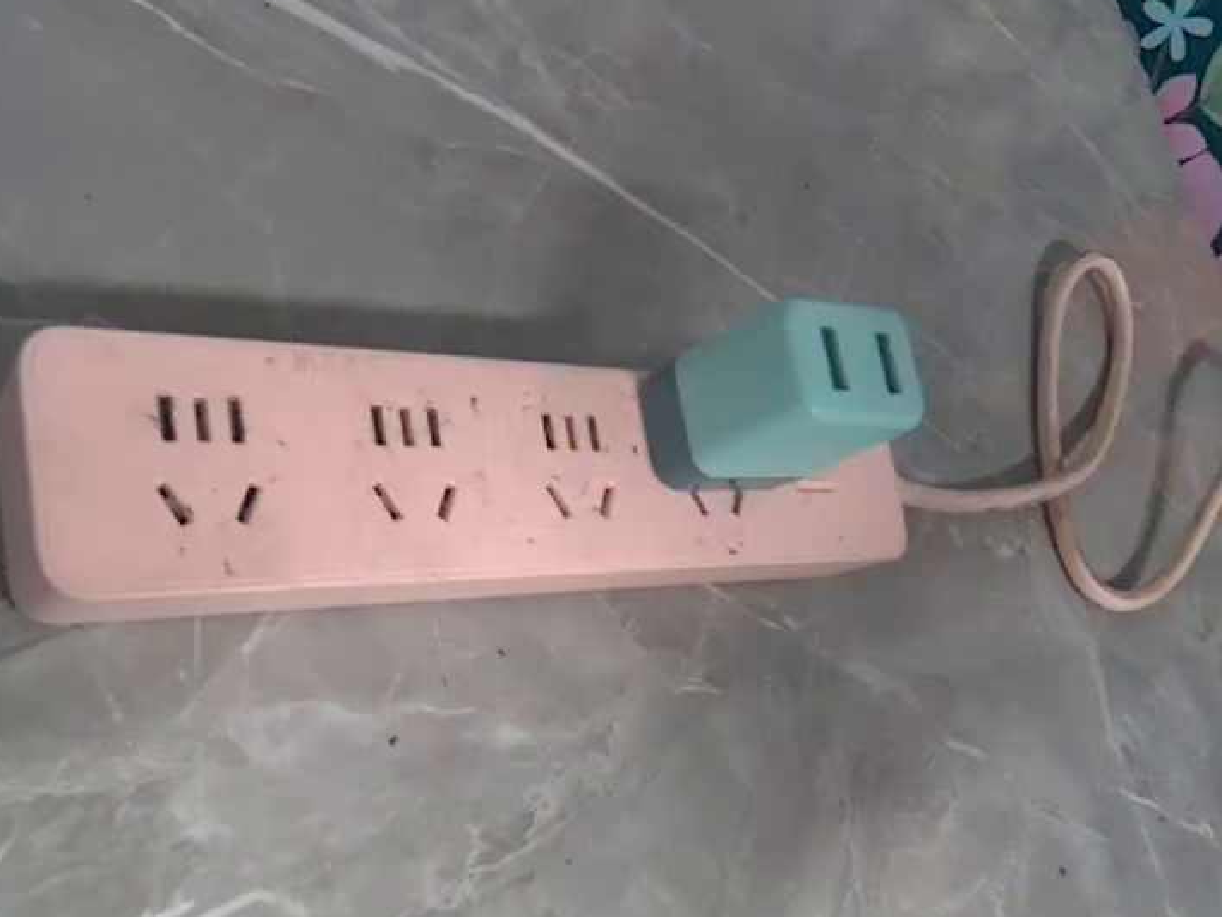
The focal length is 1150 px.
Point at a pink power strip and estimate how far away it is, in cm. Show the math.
Location: (211, 473)
Endpoints: (442, 357), (457, 599)
Apparent size = sqrt((457 - 442)**2 + (599 - 357)**2) = 242 px
True size ~ 4.6 cm
Depth = focal length * true size / apparent size = 1150 * 4.6 / 242 = 21.9 cm
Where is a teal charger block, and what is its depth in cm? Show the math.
Location: (795, 387)
Endpoints: (677, 412), (913, 364)
Apparent size = sqrt((913 - 677)**2 + (412 - 364)**2) = 241 px
True size ~ 5.1 cm
Depth = focal length * true size / apparent size = 1150 * 5.1 / 241 = 24.3 cm
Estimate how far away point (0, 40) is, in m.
0.226
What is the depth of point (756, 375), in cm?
23.7
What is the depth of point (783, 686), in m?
0.315
